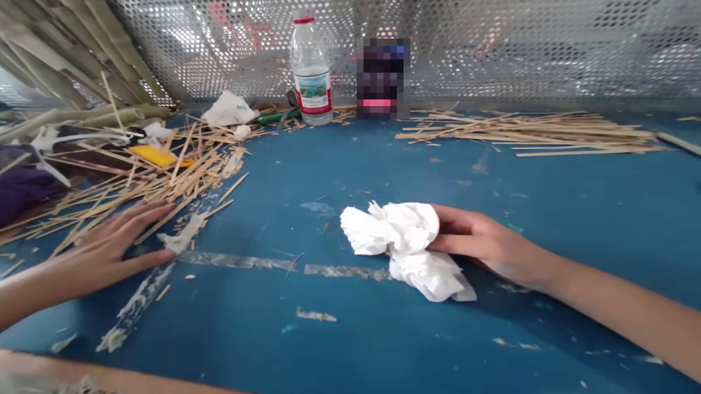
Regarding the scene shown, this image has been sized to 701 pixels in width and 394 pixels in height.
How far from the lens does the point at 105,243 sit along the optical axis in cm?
22.4

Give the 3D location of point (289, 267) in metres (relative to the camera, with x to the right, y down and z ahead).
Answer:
(-0.068, 0.100, 0.258)

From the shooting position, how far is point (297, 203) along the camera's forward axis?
0.320 meters

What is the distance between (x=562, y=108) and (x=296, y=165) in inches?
21.51

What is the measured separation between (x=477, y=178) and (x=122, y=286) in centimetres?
47.1

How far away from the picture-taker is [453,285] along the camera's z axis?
226 mm

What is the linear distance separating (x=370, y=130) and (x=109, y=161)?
48.0cm

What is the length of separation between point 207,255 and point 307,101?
362mm

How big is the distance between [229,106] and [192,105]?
12.7cm

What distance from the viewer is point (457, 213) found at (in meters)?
0.240

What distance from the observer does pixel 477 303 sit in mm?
247

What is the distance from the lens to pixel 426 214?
237mm

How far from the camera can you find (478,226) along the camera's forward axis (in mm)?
233

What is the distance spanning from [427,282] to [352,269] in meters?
0.074

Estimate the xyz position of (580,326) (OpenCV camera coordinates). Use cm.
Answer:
(19.5, 14.7, 24.3)

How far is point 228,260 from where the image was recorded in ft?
0.843

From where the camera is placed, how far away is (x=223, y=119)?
17.86 inches

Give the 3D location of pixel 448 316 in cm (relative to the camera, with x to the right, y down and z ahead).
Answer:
(8.5, 14.1, 23.6)
